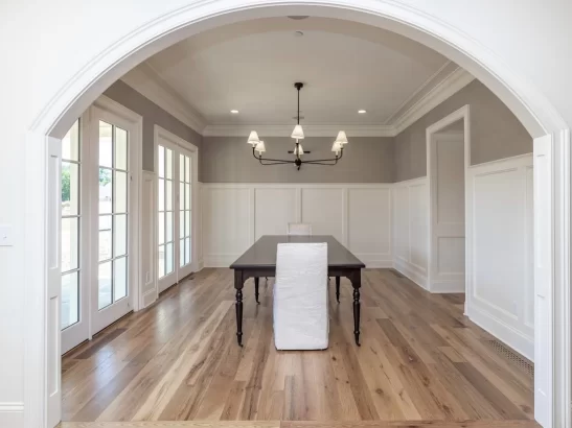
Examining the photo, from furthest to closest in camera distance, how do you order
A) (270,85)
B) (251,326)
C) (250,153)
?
(250,153) → (270,85) → (251,326)

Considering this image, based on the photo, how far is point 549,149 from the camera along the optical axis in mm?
1827

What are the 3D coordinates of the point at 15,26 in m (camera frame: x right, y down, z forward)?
(-1.43, -0.99, 1.88)

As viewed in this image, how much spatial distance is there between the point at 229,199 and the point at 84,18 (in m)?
4.64

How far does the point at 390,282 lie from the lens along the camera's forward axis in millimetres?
5282

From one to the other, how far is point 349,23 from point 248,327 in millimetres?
2842

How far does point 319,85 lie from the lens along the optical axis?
431 centimetres

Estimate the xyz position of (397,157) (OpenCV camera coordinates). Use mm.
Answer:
(1973, -1005, 6214)

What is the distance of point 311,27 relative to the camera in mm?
2948

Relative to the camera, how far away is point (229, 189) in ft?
21.1

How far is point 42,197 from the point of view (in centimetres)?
183

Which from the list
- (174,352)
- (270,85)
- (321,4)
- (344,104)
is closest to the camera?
(321,4)

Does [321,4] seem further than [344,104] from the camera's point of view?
No

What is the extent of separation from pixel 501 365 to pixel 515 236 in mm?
1064

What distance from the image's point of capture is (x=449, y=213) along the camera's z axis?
4.72m

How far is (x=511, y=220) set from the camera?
3009 mm

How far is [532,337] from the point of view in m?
2.66

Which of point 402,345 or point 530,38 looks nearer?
point 530,38

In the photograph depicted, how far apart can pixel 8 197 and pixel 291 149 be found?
497 cm

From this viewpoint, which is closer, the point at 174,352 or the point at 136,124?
the point at 174,352

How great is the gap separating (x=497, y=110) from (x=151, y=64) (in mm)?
3335

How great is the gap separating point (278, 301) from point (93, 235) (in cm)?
179

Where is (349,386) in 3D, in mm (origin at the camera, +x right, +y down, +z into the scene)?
(409, 1108, 2260)
